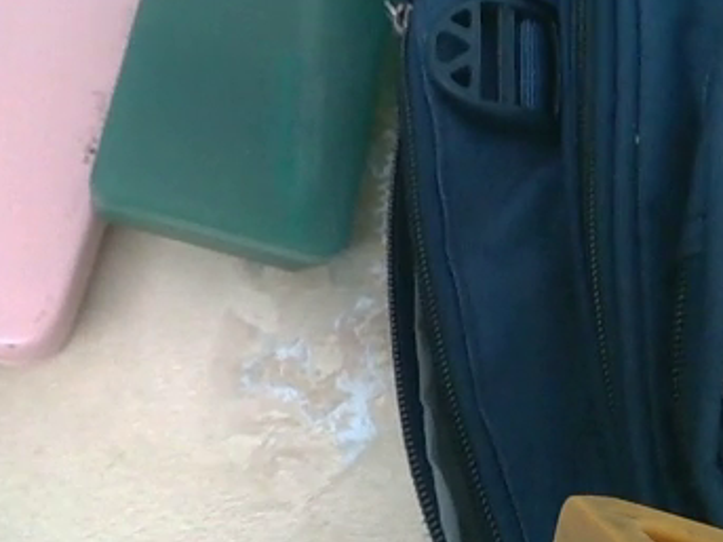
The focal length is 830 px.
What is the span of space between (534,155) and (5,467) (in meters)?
0.171

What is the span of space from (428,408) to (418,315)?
2.1 centimetres

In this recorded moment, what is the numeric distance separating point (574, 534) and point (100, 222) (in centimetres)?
17.0

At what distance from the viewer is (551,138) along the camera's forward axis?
0.208 meters

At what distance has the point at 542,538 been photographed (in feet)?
0.569

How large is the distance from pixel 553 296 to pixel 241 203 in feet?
0.261

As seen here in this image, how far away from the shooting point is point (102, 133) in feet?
0.661

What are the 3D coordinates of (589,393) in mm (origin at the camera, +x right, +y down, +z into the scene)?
(50, 27, 190)

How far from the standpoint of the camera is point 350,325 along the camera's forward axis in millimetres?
234

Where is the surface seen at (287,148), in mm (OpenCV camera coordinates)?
(-20, -32, 217)

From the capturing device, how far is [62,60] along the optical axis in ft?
0.740

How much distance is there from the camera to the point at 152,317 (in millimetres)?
241

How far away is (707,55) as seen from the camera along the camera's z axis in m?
0.194

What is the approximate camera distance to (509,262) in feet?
0.649

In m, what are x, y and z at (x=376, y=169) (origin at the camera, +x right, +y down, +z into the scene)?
(0.004, -0.030, 0.243)

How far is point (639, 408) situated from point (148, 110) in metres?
0.134

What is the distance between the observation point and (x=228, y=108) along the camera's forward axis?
0.700 ft

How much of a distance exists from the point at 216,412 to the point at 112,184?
0.072 meters
